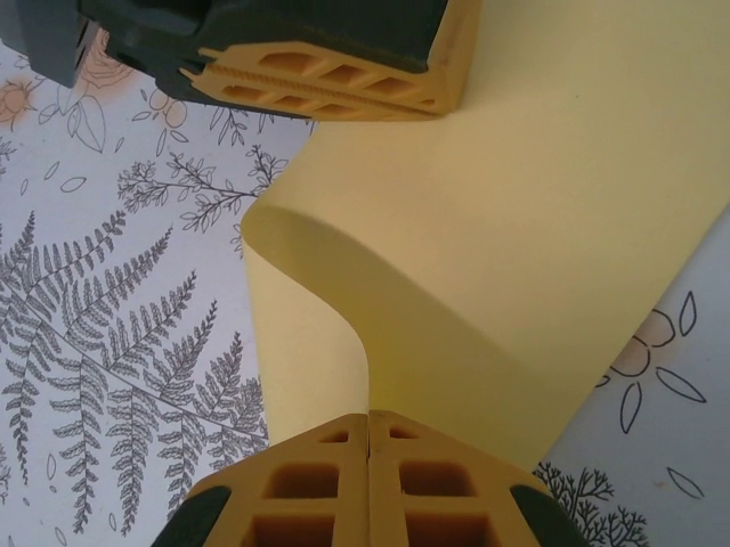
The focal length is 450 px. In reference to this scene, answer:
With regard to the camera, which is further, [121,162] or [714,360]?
[121,162]

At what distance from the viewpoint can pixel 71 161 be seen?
0.545ft

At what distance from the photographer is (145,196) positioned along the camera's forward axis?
0.497ft

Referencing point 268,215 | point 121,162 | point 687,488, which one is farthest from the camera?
point 121,162

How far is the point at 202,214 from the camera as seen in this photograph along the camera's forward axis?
0.142m

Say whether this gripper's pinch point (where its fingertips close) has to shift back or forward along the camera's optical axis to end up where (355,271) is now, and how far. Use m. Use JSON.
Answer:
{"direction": "forward", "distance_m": 0.022}

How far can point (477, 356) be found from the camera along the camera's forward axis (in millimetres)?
103

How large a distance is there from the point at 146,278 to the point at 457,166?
10.6cm

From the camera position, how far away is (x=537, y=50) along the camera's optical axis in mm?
106

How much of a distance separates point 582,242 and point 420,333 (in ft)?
0.136

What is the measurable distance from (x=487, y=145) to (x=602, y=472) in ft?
0.255

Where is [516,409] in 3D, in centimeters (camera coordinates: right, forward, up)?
(3.4, 10.0, -3.1)

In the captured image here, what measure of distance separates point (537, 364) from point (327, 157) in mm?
75

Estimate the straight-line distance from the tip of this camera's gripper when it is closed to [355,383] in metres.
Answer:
0.015

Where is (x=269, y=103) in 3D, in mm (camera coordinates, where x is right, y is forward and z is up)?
(-23, 105, 40)

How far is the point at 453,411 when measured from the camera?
105 mm

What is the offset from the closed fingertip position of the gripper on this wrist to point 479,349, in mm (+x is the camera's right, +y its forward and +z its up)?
(25, 10, 17)

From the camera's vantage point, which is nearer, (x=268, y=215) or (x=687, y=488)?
(x=687, y=488)

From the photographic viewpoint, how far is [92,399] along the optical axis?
0.488 ft

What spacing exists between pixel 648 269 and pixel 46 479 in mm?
192

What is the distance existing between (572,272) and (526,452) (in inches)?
1.65

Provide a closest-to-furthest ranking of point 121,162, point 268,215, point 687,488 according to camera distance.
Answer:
point 687,488, point 268,215, point 121,162

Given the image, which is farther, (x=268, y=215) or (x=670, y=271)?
(x=268, y=215)

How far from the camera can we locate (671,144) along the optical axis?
9.4cm

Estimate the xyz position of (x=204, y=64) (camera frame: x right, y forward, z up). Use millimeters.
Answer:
(-30, 83, 39)

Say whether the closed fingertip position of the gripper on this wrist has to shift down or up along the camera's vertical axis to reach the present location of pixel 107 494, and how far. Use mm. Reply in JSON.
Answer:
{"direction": "down", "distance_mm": 37}

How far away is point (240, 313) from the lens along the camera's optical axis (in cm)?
13.3
